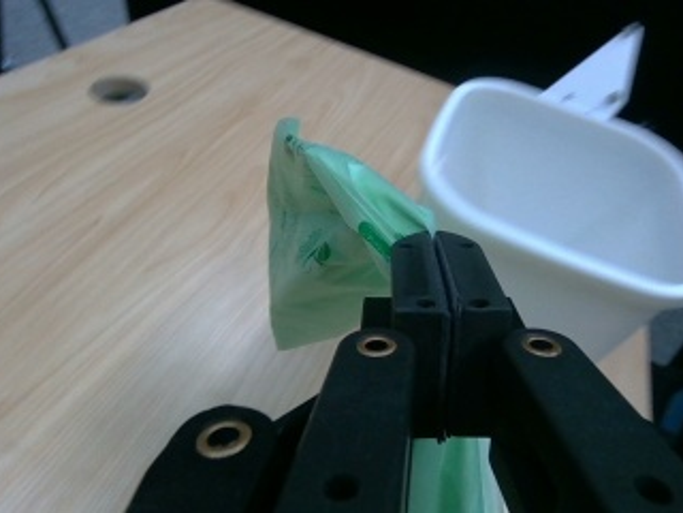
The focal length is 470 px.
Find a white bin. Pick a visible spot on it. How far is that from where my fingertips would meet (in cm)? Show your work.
Where the fingertips would meet: pixel (427, 287), depth ≈ 11.4 cm
White bin: pixel (562, 187), depth ≈ 26.7 cm
Forward = object depth − fingertip depth = 26.7 − 11.4 = 15.3 cm
Right of the fingertips ≈ 9.1 cm
Down from the fingertips ≈ -4.8 cm
Straight-line distance = √(forward² + right² + down²) = √(15.3² + 9.1² + (-4.8)²) = 18.4 cm
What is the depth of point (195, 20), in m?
0.558
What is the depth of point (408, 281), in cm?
8.9
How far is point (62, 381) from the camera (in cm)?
25.2
